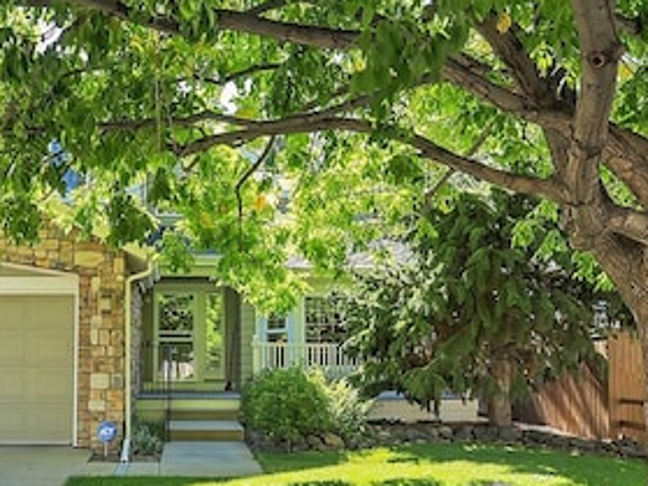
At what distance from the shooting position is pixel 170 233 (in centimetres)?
745

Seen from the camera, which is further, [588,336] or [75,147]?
[588,336]

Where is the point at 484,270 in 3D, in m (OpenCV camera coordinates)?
(2.18, 0.45, 10.56)

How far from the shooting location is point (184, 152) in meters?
4.96

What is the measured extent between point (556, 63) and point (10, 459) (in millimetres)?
7857

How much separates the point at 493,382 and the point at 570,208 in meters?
6.94

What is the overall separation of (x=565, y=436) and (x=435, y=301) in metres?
3.66

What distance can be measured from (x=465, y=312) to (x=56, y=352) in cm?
635

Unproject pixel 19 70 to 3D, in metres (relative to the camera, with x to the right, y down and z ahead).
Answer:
(-1.74, -0.99, 3.83)

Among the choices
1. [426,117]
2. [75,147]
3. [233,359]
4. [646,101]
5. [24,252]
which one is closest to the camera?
[75,147]

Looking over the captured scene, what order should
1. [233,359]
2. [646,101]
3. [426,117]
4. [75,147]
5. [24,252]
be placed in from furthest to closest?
[233,359], [24,252], [426,117], [646,101], [75,147]

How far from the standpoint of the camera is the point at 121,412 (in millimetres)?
9595

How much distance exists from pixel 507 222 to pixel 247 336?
5.10m

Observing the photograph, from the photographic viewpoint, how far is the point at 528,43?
4993 mm

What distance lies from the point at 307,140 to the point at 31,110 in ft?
9.98

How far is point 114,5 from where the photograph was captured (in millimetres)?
3679

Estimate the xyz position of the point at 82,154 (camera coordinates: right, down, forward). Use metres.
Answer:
(-1.57, -0.58, 4.35)

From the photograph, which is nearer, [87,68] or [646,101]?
[87,68]

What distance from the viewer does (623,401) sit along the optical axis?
11.5 metres

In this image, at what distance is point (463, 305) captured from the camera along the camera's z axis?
10.9m

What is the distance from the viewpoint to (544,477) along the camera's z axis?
7.30 m

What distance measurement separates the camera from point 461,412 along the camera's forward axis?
12580 millimetres

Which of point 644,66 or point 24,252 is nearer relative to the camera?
point 644,66
